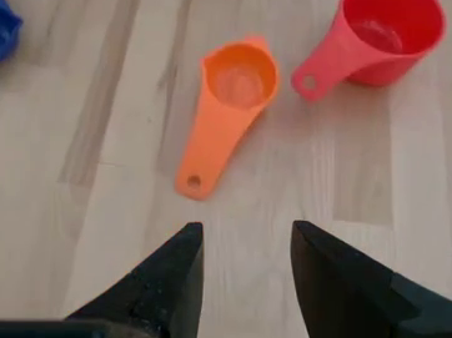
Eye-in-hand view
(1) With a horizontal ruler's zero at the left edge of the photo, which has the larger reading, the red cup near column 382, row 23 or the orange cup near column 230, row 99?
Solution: The red cup
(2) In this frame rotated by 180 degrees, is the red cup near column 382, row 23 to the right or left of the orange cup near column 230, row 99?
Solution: Left
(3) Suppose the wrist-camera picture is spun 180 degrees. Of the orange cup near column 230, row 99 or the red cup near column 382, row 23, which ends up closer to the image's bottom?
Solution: The red cup
